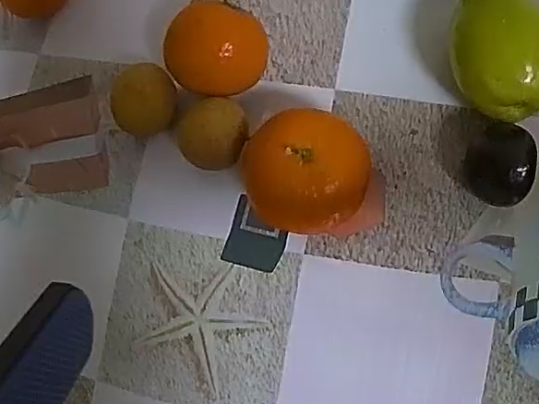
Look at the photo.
Prompt: To get the orange at pixel (304, 170) sliding away from the green fruit at pixel (504, 36), which side of it do I hit, right or left, camera view?
Response: right

Prompt: Moving the center of a region of interest from the orange at pixel (304, 170) over to the green fruit at pixel (504, 36), is the horizontal move to the left or right?
Response: right

